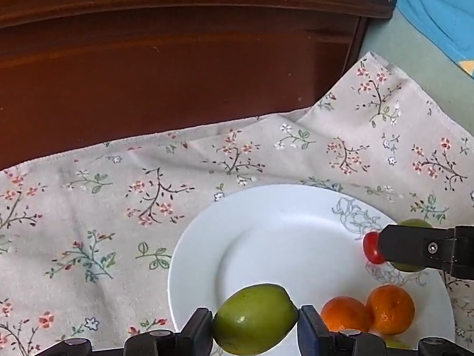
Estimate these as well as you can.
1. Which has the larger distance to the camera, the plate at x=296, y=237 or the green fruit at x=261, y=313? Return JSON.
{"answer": "plate"}
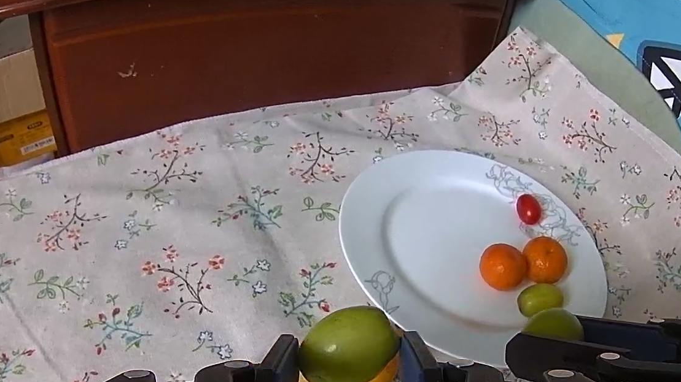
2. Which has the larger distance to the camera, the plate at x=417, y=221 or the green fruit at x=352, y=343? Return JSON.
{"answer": "plate"}
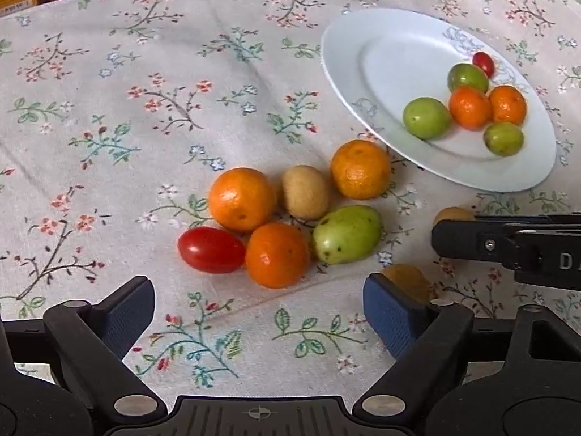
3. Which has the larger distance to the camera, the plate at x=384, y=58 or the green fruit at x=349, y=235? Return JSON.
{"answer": "plate"}
